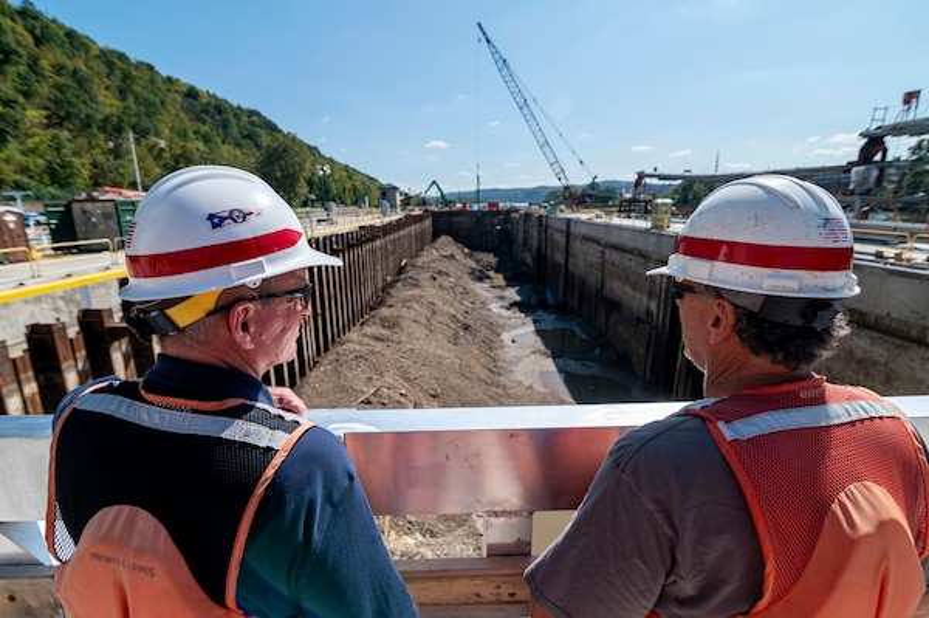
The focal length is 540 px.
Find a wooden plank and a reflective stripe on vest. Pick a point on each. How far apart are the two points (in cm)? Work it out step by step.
Wooden plank: pixel (466, 581), depth ≈ 92.5 cm
Reflective stripe on vest: pixel (185, 420), depth ≈ 60.9 cm
Offset in the image plane ≈ 46.5 cm
Depth offset = 92.5 - 60.9 = 31.6 cm
Straight-line distance = √(offset in the image plane² + depth offset²) = √(46.5² + 31.6²) = 56.2 cm
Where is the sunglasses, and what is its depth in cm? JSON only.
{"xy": [274, 295], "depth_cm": 74.9}
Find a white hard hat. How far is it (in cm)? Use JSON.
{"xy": [212, 236], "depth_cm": 70.8}
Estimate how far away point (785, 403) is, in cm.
65.8
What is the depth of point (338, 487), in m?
0.61
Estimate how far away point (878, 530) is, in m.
0.60
